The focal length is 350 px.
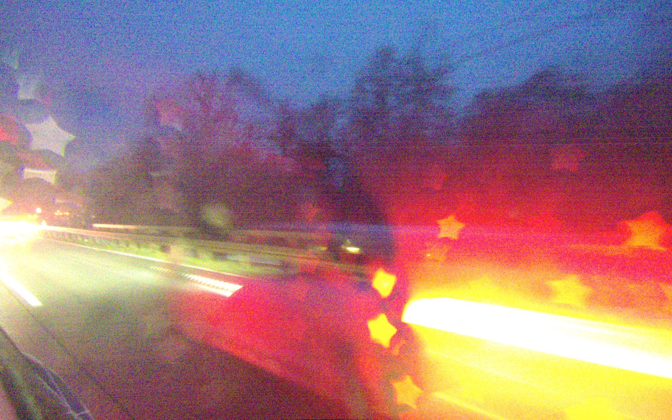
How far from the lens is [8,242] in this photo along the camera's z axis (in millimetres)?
19892

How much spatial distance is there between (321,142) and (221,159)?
896 inches

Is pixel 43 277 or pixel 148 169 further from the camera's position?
pixel 148 169

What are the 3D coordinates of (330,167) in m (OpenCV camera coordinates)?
(0.02, -6.49, 56.42)

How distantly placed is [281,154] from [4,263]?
41.8 meters

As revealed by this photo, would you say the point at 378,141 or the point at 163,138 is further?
the point at 163,138

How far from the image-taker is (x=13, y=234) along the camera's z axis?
22763 millimetres

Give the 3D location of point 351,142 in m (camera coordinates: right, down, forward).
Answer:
(2.98, -9.00, 49.11)

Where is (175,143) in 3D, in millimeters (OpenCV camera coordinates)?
(-25910, -10571, 58393)

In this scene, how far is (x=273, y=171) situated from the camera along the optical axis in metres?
51.8

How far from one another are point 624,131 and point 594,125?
7.23 feet

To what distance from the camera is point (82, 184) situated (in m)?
36.5

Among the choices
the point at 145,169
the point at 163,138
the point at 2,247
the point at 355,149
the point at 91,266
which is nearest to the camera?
the point at 91,266

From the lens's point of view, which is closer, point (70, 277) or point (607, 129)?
point (70, 277)

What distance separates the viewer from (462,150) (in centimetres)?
2563

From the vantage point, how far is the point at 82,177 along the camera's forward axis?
36569 mm

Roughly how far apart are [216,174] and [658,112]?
56.9m

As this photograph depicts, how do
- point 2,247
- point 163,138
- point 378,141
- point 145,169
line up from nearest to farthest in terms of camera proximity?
point 2,247, point 378,141, point 145,169, point 163,138

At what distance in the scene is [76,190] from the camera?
1420 inches

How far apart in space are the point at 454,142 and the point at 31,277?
22439mm

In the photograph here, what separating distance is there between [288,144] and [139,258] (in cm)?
4224

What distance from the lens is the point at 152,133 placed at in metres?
58.7

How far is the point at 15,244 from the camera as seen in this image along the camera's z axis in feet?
65.9
